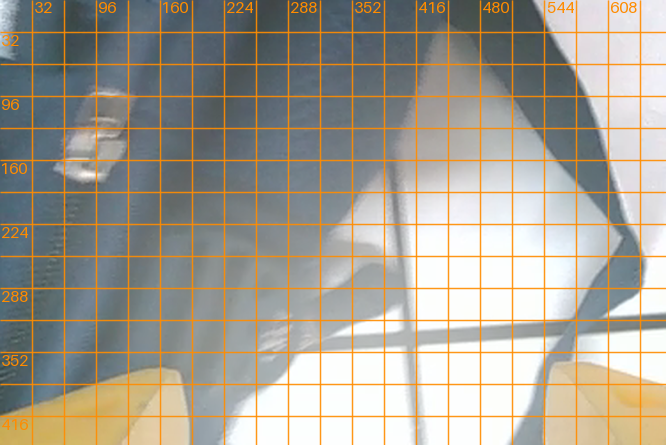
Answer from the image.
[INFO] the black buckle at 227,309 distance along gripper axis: 4.0 cm.
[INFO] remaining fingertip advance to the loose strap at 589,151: 9.2 cm.
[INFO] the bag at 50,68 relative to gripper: 6.4 cm left, 2.3 cm up, 6.7 cm forward.
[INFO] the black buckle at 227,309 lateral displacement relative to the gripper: 2.6 cm left.
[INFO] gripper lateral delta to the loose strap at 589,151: 5.9 cm right.
